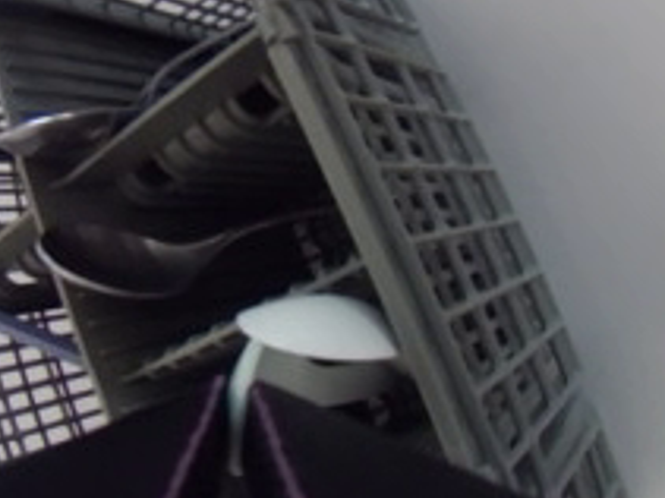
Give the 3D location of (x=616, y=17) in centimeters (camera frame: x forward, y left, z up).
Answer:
(20.4, -9.1, 7.1)

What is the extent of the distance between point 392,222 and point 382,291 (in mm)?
12

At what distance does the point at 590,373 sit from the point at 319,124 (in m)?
0.14

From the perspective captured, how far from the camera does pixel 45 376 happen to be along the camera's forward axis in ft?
0.72

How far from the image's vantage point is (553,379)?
15.5 centimetres

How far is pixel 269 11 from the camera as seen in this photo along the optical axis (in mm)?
125

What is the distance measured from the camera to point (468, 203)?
0.522 feet

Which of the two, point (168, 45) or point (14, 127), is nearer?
point (14, 127)

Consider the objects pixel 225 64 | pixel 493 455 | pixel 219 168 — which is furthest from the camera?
pixel 219 168

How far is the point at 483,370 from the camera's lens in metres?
0.13

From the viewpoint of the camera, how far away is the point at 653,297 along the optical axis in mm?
206

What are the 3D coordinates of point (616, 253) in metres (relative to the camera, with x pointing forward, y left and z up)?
(0.210, -0.089, -0.002)

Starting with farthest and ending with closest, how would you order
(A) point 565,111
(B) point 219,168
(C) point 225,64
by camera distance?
(A) point 565,111 > (B) point 219,168 > (C) point 225,64

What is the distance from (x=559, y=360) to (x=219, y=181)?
0.10 meters

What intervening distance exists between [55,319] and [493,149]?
15.8cm

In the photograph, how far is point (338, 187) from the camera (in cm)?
12.2

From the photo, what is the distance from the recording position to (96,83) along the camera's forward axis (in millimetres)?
191

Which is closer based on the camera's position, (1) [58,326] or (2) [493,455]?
(2) [493,455]

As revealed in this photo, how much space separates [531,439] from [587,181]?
0.11 m

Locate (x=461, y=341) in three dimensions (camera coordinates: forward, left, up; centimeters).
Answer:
(12.5, -2.3, -1.6)

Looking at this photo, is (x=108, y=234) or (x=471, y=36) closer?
(x=108, y=234)

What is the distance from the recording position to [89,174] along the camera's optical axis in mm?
162

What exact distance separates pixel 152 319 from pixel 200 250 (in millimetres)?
20
